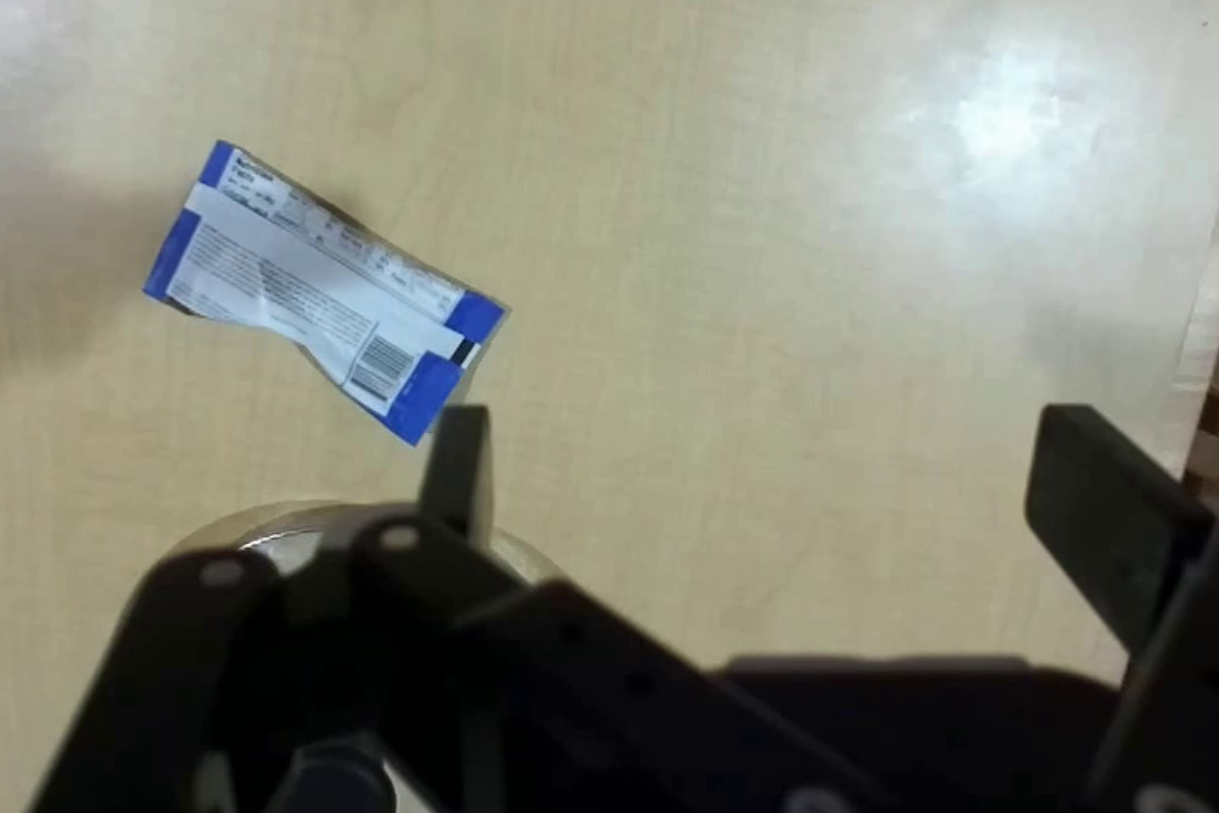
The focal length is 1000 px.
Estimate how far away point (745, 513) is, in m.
0.468
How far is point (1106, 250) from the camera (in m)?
0.441
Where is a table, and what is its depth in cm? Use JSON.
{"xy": [765, 252], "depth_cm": 43.9}
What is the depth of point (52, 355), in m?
0.445
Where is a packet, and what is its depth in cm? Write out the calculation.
Position in the image: (313, 287)
Edge pixels: (179, 213), (465, 376)
Apparent size = sqrt((465 - 179)^2 + (376 - 213)^2) = 329 px
Real size ≈ 13.8 cm
Depth = focal length * real size / apparent size = 1000 * 13.8 / 329 = 41.9 cm
